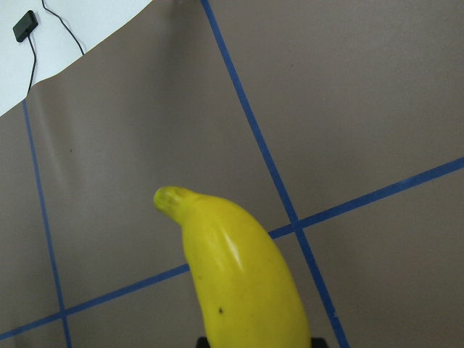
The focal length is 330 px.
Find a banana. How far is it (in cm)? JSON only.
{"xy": [247, 293], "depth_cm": 12.4}
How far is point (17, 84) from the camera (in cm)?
82.5
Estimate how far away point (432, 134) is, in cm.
34.6
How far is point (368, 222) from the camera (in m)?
0.360
